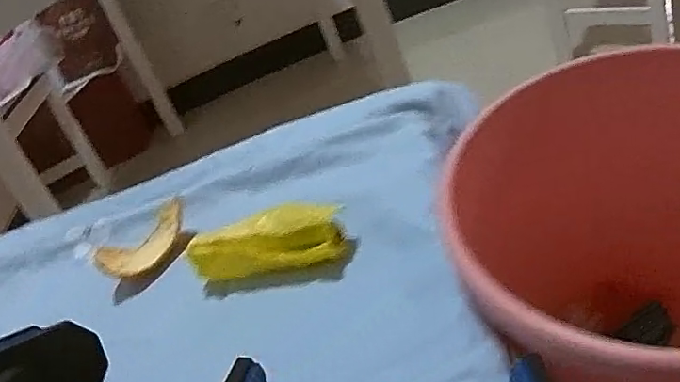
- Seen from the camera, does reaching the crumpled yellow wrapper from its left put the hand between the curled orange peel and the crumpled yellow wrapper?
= yes
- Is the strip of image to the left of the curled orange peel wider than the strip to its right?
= no
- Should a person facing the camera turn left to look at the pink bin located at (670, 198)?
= yes
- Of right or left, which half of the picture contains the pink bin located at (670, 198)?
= right
